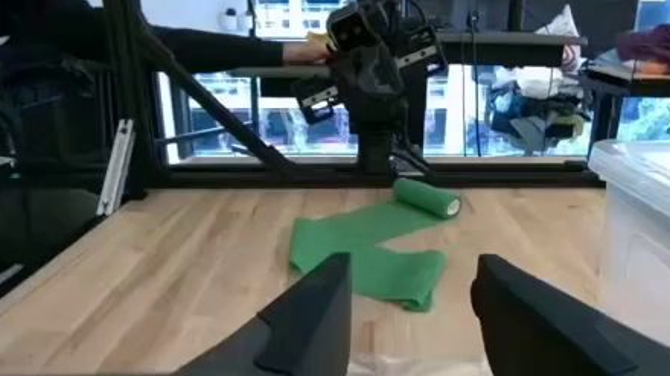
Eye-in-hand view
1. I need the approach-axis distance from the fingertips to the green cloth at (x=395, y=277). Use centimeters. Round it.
32 centimeters
